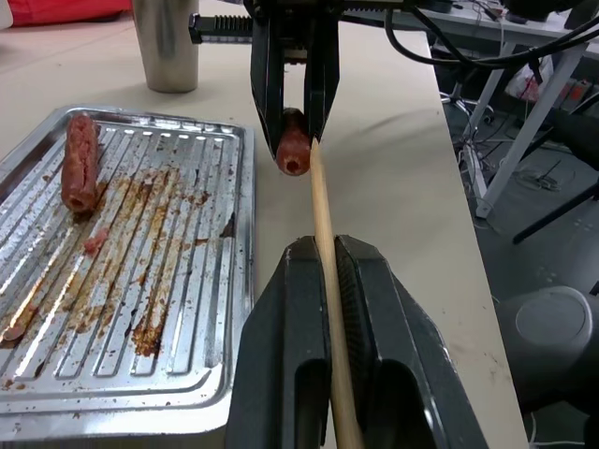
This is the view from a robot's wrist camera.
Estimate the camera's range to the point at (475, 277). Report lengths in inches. About 8.0 in from the camera.
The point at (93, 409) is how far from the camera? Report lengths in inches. 4.8 in.
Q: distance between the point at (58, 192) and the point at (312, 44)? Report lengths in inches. About 6.6 in.
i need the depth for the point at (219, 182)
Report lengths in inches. 9.4 in, roughly.
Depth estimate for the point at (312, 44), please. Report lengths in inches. 7.0 in from the camera.
